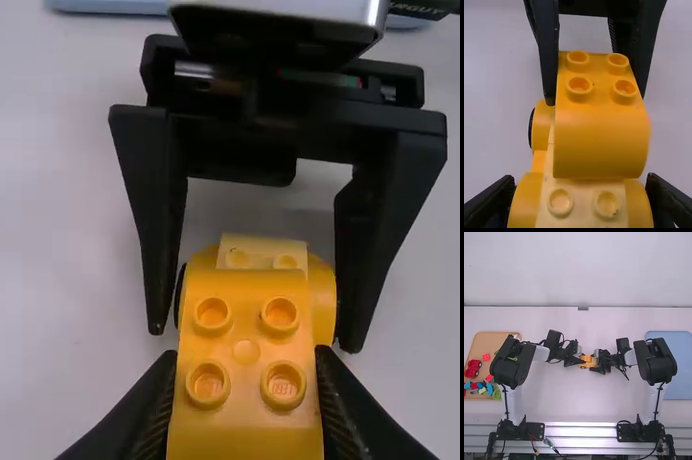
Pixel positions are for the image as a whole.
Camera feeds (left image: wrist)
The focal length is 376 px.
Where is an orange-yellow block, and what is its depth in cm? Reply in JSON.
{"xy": [245, 336], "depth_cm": 8.9}
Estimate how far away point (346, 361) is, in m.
0.151
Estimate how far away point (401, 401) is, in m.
0.142
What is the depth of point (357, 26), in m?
0.078
